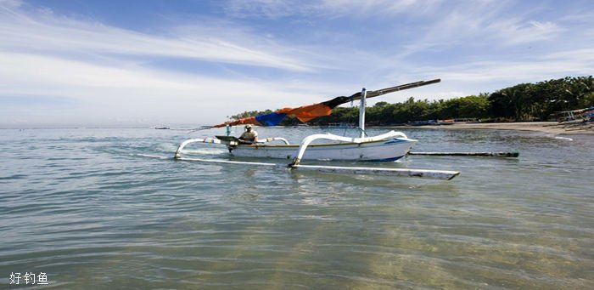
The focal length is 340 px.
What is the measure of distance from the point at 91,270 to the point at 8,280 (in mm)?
748

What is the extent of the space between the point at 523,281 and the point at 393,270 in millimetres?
1139

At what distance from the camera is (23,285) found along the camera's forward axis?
333cm

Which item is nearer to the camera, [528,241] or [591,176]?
[528,241]

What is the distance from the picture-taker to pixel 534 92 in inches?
2327

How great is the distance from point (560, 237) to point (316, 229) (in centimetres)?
311

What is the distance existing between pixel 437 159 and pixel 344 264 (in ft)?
40.2

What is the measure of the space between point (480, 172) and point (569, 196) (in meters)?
3.70

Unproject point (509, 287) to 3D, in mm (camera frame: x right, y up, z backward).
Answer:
(1864, -1243, -3023)

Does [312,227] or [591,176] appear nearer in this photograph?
[312,227]

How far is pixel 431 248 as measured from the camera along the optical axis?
4.02 m

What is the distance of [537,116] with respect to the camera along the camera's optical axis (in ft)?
209

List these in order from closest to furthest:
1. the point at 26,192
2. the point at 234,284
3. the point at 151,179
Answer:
the point at 234,284, the point at 26,192, the point at 151,179

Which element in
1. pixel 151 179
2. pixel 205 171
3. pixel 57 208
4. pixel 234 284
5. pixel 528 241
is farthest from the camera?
pixel 205 171

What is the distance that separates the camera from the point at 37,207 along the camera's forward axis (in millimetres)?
6648

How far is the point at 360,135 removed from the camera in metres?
13.3

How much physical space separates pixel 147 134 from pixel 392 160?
4475 centimetres

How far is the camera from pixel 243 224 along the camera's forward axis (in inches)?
206

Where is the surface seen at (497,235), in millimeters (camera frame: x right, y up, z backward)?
(2597, -1175, -4461)

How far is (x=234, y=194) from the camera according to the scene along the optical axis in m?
7.74

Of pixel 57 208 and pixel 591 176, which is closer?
pixel 57 208

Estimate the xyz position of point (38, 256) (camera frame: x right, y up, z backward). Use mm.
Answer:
(-3062, -1318, -4086)

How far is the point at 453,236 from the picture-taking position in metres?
4.45
